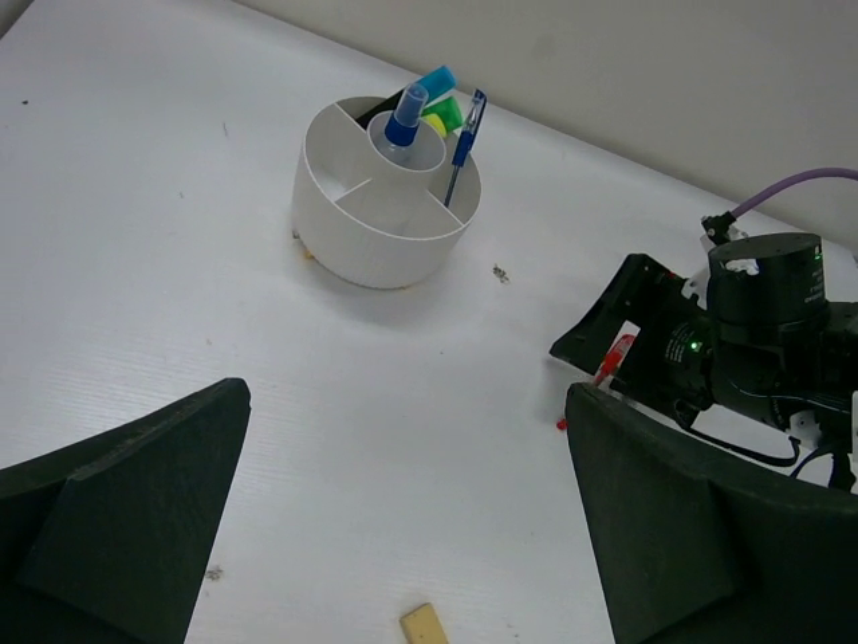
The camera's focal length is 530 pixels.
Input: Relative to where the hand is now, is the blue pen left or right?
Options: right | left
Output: right
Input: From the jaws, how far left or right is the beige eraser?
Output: 4 mm right
